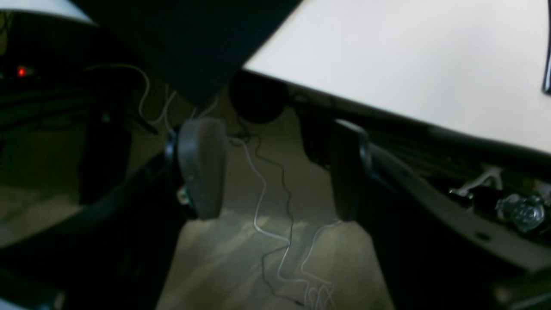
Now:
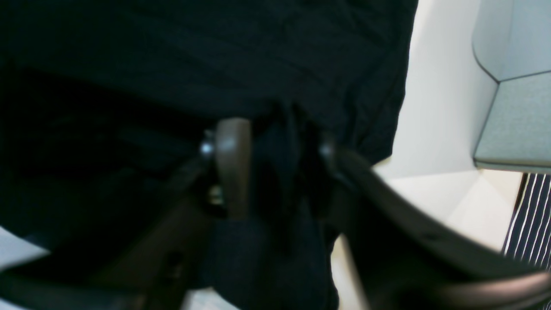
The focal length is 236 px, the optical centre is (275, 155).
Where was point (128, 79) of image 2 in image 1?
out of view
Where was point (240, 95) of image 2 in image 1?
out of view
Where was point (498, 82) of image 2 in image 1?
out of view
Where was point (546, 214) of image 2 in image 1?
out of view
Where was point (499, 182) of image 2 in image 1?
out of view
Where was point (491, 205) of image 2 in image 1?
out of view
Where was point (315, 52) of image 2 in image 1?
out of view
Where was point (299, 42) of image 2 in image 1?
out of view
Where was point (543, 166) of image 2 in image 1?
out of view
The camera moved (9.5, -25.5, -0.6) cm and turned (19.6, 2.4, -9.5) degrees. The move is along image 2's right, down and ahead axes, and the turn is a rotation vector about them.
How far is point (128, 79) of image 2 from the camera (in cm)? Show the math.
Same point in image 1: out of view, so can't triangulate
Depth ≈ 14.2 cm
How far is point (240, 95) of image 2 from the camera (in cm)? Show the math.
Same point in image 1: out of view, so can't triangulate
Depth ≈ 16.4 cm
